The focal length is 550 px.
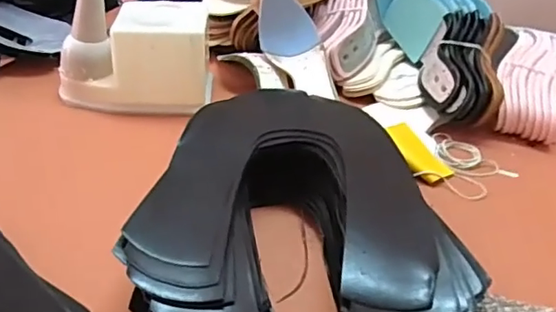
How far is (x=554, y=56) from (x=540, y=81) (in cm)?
5.7

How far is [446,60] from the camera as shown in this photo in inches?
26.49

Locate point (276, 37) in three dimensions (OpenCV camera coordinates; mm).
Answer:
(-5, -151, 700)

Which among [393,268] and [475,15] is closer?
[393,268]

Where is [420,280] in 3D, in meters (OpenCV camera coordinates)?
(0.094, 0.085, 0.399)

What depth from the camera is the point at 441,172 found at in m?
0.601

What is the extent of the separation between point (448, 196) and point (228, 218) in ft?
0.862

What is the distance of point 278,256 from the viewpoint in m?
0.495

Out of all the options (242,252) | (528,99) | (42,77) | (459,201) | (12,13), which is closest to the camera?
(242,252)

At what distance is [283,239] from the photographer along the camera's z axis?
1.683 ft

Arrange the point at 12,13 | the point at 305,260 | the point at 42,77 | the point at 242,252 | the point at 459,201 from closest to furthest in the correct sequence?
the point at 242,252 → the point at 305,260 → the point at 459,201 → the point at 42,77 → the point at 12,13

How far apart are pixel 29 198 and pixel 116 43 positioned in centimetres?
21.2

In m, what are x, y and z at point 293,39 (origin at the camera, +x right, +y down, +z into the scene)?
(0.017, -0.148, 0.704)

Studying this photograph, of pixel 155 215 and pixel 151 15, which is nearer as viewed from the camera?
pixel 155 215

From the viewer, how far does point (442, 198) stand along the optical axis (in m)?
0.591

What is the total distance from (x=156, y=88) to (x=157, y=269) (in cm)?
30.6

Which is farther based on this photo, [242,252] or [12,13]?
[12,13]

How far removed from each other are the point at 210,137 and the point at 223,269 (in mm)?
164

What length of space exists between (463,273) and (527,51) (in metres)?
0.408

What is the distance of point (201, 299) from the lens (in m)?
0.371

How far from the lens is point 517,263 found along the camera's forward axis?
55.1 centimetres

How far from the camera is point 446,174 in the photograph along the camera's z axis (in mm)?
603

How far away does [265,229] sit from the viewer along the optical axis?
0.522 metres
